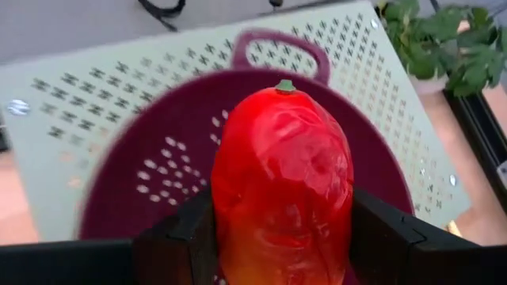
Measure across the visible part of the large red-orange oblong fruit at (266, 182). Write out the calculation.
Physical span ≈ 4.6 cm
Edges: (211, 182), (352, 182)
Span in pixels = 352 - 211 = 141 px
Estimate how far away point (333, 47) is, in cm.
23.4
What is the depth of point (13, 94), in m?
0.151
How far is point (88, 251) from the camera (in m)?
0.035
